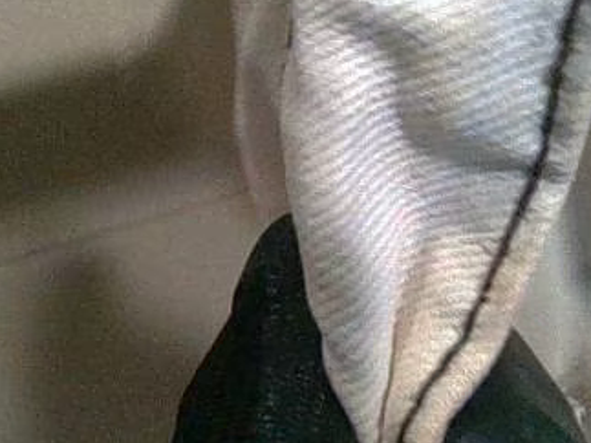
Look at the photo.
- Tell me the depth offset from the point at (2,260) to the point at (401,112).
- About -30.8 inches.
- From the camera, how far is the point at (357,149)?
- About 2.4 inches.
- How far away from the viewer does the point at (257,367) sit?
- About 2.4 inches.
